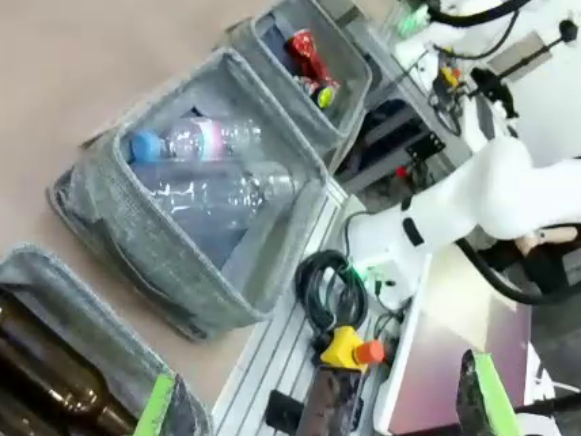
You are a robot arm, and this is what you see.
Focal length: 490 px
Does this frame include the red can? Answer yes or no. Yes
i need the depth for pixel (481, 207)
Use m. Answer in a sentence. The camera is separated from pixel (481, 207) by 0.803 m.
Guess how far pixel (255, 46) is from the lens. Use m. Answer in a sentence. The depth of pixel (255, 46) is 0.653 m.
